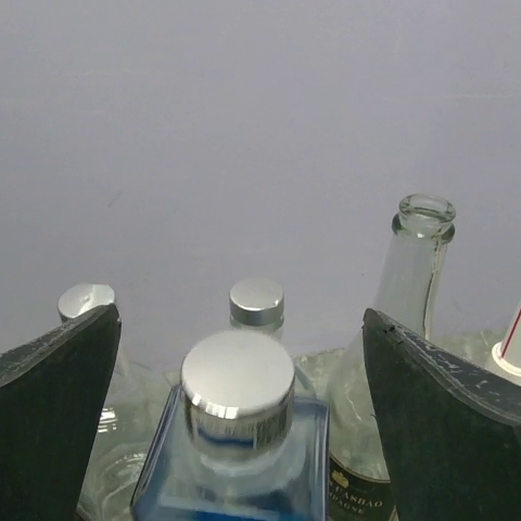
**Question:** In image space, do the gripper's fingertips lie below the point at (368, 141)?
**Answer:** yes

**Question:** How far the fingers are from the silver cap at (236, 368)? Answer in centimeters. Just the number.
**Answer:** 1.8

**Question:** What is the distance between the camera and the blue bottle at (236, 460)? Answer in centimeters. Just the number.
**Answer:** 13.9

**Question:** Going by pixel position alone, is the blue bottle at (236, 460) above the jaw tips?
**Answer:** no

